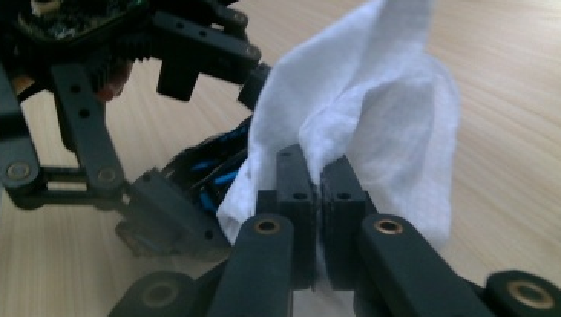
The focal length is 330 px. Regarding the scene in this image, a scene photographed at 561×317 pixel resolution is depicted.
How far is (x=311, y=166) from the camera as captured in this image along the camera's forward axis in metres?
0.092

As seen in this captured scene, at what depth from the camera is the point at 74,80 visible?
0.369 ft

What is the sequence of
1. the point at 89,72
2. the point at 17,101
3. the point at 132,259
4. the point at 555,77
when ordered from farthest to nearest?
the point at 555,77
the point at 132,259
the point at 89,72
the point at 17,101

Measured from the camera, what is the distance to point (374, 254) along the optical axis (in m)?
0.062

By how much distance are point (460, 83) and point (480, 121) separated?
46 mm

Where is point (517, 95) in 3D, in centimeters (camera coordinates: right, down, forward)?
(17.1, -4.5, 23.8)

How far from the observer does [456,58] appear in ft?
0.924

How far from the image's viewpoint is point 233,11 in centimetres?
16.4

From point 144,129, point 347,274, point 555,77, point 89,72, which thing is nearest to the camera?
point 347,274

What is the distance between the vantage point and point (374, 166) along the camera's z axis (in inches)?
4.10

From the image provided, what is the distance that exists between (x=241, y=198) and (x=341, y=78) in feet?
0.157

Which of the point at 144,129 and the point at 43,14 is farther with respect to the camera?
the point at 144,129

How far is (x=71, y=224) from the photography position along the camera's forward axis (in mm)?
252

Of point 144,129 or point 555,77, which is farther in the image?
point 144,129

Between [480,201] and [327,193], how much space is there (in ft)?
0.495

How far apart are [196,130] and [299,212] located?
0.783ft

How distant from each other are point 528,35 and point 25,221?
0.445 metres

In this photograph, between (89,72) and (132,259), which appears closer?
(89,72)

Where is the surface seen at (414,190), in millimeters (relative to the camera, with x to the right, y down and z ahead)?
(44, 11, 110)

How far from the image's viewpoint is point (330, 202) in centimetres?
7.7

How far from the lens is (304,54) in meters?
0.100

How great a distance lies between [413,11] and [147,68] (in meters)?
0.376

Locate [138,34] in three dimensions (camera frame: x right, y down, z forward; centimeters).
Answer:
(-5.9, -5.2, 13.8)
